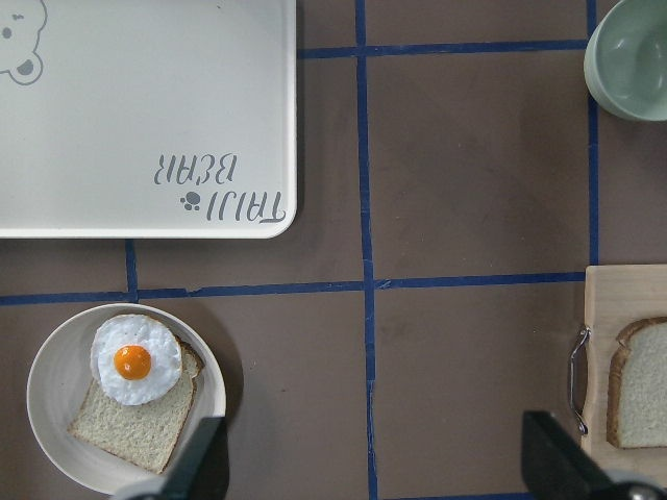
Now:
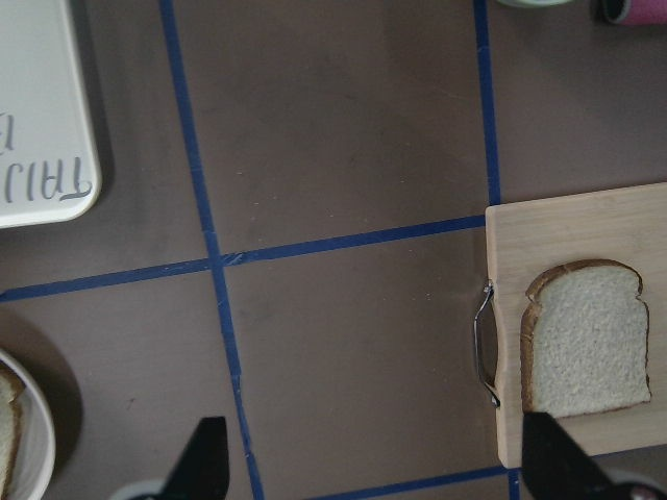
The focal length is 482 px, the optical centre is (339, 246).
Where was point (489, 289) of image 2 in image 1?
[586, 332]
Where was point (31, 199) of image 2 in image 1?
[238, 219]
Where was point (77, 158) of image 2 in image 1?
[278, 193]
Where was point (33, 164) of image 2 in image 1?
[245, 193]
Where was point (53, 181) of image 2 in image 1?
[257, 208]
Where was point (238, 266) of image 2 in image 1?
[385, 290]
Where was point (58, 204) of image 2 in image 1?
[258, 225]
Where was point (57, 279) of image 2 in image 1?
[244, 284]
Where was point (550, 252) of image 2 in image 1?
[637, 307]
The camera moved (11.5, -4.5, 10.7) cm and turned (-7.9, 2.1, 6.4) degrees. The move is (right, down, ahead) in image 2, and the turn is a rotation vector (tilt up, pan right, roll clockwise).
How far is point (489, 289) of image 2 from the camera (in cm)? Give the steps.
Match in image 1: (586, 332)
Lens distortion: small
Corrected for the turn = (586, 332) rotated by (7.9, -2.1, -6.4) degrees = (566, 238)
Disparity in x = 566 - 489 = 77 px
Pixels from centre = 566 - 339 = 227 px
Depth = (focal length × move right - pixels from centre × move ahead) / disparity = (482 × 11.5 - 227 × 10.7) / 77 = (5543 - 2428.9) / 77 = 3114.1 / 77 = 40.4 cm
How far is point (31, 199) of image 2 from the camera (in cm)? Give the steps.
Match in image 1: (238, 219)
Lens distortion: small
Corrected for the turn = (238, 219) rotated by (7.9, -2.1, -6.4) degrees = (211, 164)
Disparity in x = 211 - 31 = 180 px
Pixels from centre = 211 - 339 = -128 px
Depth = (focal length × move right - pixels from centre × move ahead) / disparity = (482 × 11.5 - (-128) × 10.7) / 180 = (5543 - (-1369.6)) / 180 = 6912.6 / 180 = 38.4 cm
